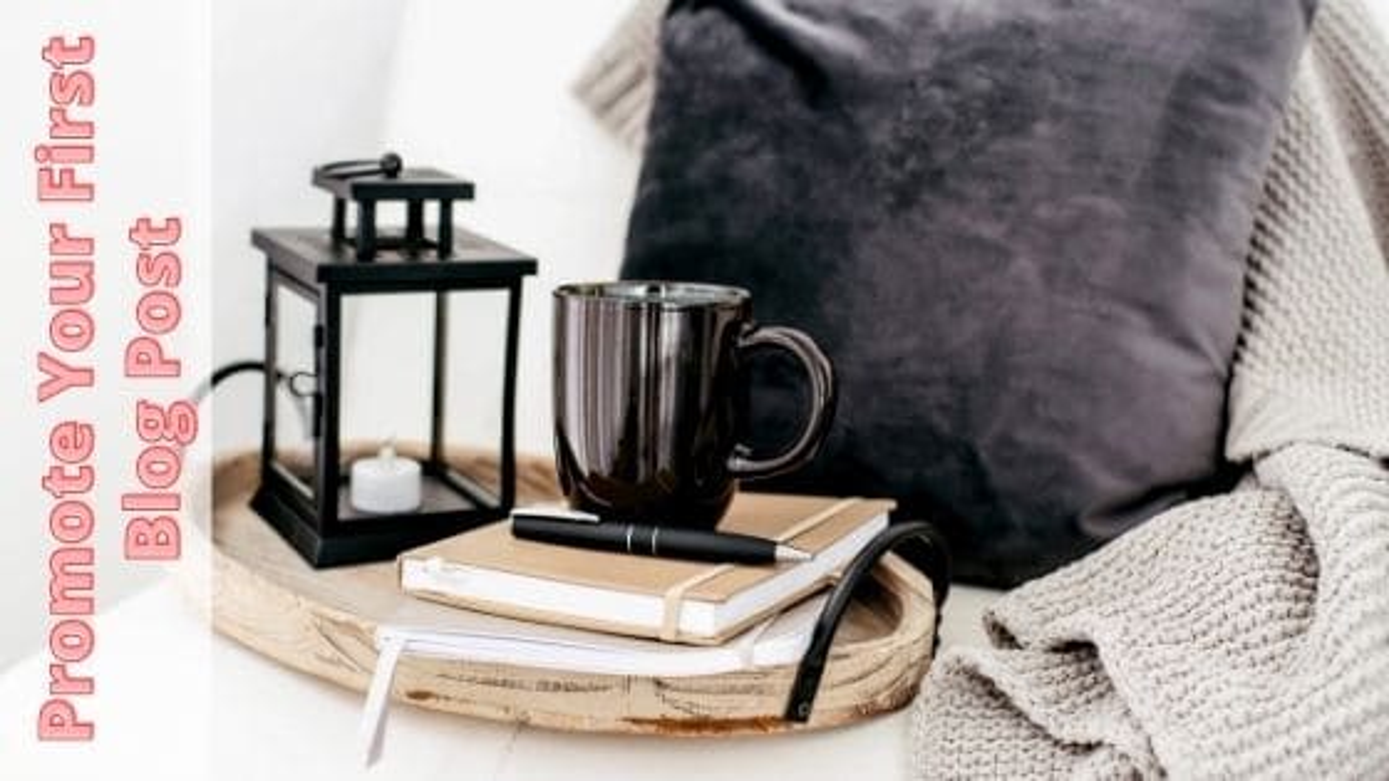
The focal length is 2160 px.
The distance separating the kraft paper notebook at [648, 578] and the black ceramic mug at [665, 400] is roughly 9 centimetres.
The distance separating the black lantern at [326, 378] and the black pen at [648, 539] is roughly 20 centimetres.
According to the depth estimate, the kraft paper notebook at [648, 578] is 89 centimetres from the camera.
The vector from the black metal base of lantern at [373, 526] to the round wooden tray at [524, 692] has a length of 18 centimetres.
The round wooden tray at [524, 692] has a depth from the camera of 89 centimetres.
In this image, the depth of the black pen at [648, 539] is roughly 92 centimetres.
